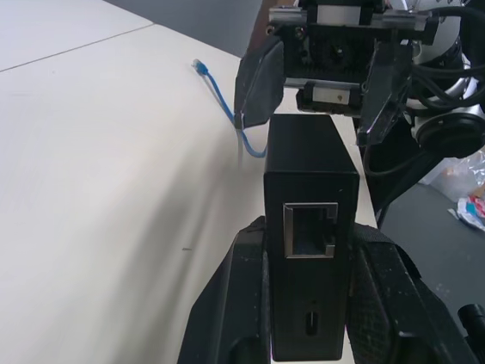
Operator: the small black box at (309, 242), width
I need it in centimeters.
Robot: The span of the small black box at (309, 242) from edge to edge is 2 centimeters.
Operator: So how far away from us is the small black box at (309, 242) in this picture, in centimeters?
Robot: The small black box at (309, 242) lies at roughly 8 centimeters from the camera.
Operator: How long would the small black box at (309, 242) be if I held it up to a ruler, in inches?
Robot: The longest side of the small black box at (309, 242) is approximately 3 inches.
